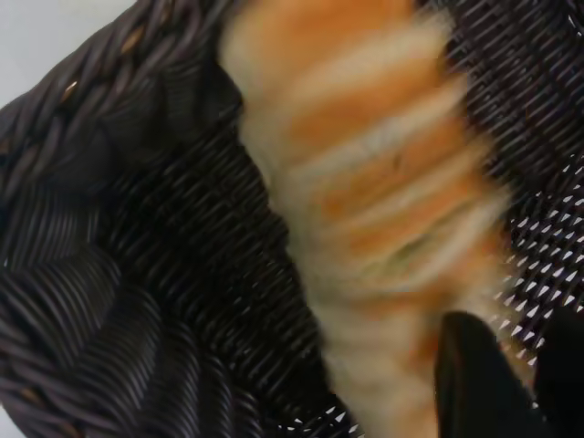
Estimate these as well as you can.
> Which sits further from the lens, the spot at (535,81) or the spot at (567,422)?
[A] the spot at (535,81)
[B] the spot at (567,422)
[A]
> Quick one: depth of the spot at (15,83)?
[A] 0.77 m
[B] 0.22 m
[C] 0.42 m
[B]
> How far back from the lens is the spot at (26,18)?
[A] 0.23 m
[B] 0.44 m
[A]
